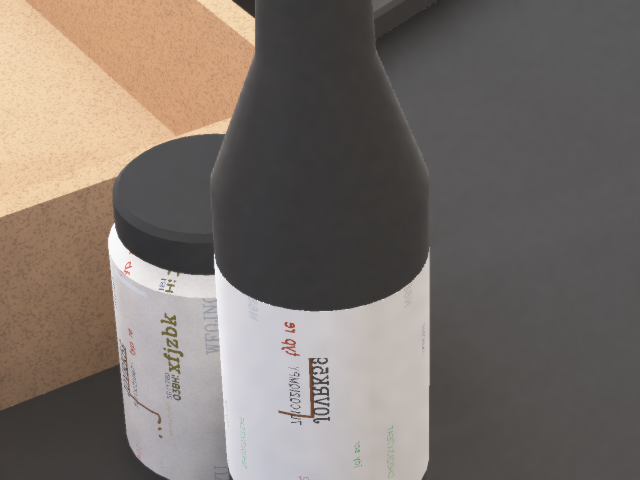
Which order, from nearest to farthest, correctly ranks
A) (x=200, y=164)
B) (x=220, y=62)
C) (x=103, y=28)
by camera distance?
(x=200, y=164) < (x=220, y=62) < (x=103, y=28)

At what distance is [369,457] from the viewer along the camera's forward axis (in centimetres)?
63.4

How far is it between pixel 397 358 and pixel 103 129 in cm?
30.3

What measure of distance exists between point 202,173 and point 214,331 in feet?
0.16

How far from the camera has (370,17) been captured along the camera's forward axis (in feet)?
1.90

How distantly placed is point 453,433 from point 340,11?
0.21 m

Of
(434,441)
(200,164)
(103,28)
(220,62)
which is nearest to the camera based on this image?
(200,164)

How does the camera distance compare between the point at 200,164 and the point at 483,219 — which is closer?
the point at 200,164

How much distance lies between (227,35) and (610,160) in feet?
0.53

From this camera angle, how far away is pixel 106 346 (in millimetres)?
766

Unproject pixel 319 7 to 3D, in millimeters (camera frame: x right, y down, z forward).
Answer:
(0, -59, 566)

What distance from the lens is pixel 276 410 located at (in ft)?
2.05

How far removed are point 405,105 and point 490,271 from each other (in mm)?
120

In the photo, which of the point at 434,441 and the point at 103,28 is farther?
the point at 103,28

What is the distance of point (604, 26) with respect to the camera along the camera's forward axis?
95.8 cm

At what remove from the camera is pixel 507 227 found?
835 millimetres

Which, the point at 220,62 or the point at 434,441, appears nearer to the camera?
the point at 434,441

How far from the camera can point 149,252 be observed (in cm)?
66.8

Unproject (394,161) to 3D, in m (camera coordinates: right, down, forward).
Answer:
(0.020, -0.021, 0.593)

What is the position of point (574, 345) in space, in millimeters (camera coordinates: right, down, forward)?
(88, 36, 775)

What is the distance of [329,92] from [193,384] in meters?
0.14

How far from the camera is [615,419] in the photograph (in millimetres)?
742

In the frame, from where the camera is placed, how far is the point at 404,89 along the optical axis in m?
0.92
